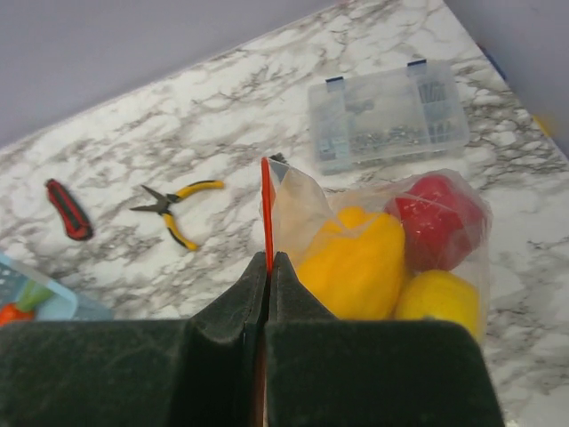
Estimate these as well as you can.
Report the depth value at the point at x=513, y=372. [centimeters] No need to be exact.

37 centimeters

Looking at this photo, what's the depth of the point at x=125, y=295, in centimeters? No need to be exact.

52 centimeters

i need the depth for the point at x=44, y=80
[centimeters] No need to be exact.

62 centimeters

